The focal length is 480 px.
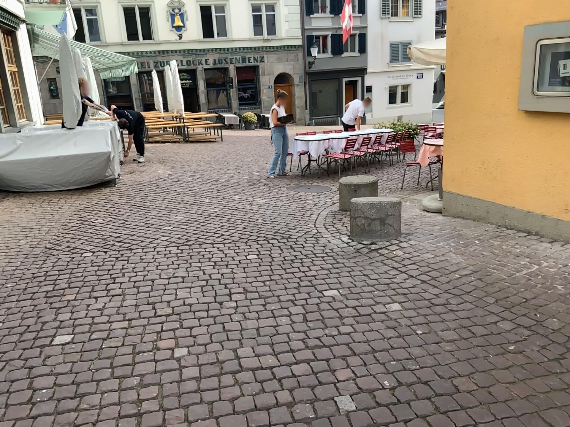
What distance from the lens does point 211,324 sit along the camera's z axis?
116 inches

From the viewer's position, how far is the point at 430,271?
12.2 feet

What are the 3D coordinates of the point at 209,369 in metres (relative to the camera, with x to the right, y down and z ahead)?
(-0.37, 0.81, 2.46)

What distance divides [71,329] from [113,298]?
47 cm

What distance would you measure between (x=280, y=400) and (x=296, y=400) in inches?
2.8

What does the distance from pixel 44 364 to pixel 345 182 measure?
10.6 ft

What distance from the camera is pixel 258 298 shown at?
3330mm

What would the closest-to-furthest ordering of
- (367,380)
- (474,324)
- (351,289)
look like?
(367,380) < (474,324) < (351,289)

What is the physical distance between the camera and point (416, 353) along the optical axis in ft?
8.36

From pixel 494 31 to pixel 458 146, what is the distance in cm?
116

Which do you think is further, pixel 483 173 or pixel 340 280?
pixel 483 173

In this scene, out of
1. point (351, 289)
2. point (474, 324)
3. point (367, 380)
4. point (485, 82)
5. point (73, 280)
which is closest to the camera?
point (367, 380)

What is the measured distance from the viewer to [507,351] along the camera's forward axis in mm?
2553

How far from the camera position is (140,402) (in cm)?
223

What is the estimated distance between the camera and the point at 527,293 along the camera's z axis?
10.6 feet

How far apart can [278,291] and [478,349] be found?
1400 mm

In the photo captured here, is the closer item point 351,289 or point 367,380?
point 367,380

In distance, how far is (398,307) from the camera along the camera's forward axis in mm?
3109

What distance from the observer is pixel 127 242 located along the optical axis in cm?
468

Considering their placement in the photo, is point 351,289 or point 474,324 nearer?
point 474,324

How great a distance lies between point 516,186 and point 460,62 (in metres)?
1.34

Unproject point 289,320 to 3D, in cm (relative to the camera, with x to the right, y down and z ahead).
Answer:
(6, 67, 298)

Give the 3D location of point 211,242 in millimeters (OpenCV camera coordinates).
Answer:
(-665, 278, 4609)
